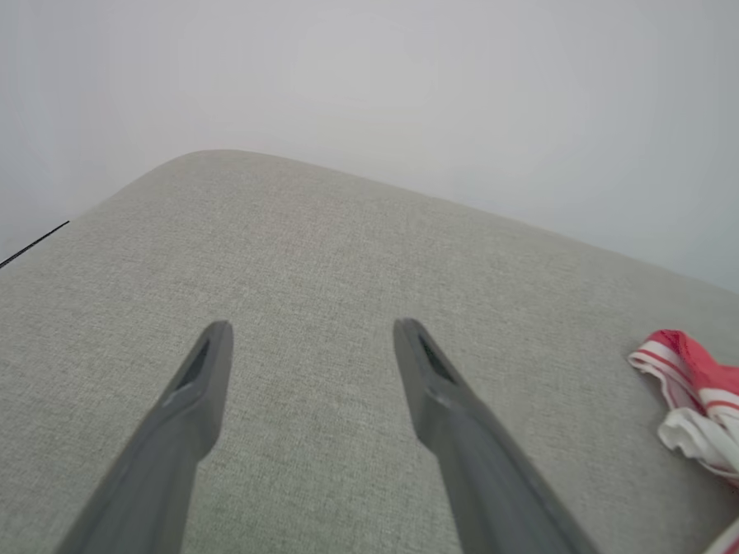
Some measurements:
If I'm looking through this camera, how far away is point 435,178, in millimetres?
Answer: 586 millimetres
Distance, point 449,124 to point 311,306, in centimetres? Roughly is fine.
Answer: 39 centimetres
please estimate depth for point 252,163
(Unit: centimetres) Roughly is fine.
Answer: 43 centimetres
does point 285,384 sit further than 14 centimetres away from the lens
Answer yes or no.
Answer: yes
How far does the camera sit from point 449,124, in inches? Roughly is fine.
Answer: 21 inches
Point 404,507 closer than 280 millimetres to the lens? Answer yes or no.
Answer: yes
